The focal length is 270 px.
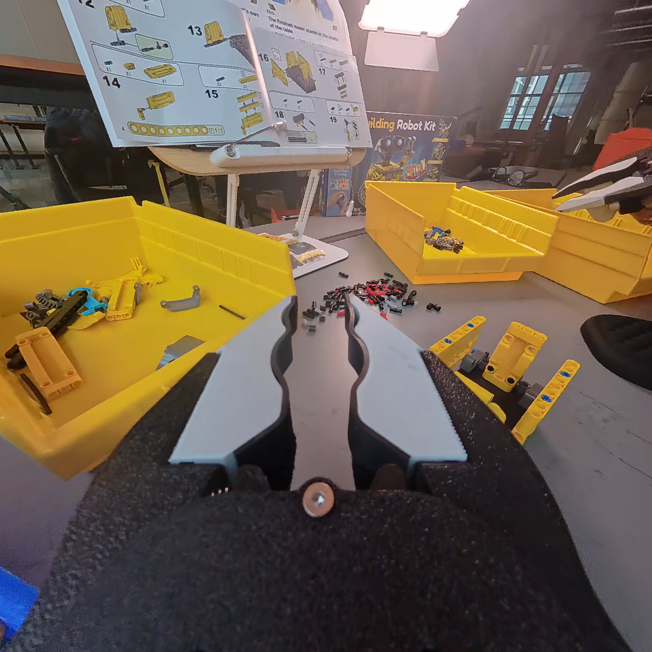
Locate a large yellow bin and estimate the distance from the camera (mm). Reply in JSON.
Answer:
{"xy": [218, 247], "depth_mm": 306}

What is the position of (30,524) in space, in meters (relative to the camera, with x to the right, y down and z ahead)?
(-0.169, 0.114, 0.157)

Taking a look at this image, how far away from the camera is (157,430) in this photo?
69 mm

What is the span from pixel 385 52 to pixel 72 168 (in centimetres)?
215.1

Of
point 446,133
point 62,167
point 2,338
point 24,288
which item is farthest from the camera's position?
point 62,167

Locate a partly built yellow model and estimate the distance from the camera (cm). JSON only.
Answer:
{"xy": [504, 363], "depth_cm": 21.8}

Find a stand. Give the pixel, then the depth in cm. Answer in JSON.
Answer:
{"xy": [253, 156], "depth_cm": 31.5}

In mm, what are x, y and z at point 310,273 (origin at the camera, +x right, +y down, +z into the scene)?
(-25, -84, 439)

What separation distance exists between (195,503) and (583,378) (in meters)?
0.360

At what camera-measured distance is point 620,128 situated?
4015mm

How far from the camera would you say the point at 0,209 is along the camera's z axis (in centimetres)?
263.6

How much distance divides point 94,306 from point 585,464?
0.482 m

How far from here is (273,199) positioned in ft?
8.154

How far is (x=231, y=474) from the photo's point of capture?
0.063m

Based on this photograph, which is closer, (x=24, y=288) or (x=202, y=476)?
(x=202, y=476)

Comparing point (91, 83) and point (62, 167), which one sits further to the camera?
point (62, 167)

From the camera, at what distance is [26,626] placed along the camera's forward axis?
0.042 meters

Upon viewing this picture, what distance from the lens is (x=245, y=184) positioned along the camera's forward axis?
6.944ft

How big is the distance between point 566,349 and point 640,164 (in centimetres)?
34.4

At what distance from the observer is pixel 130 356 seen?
26.5cm
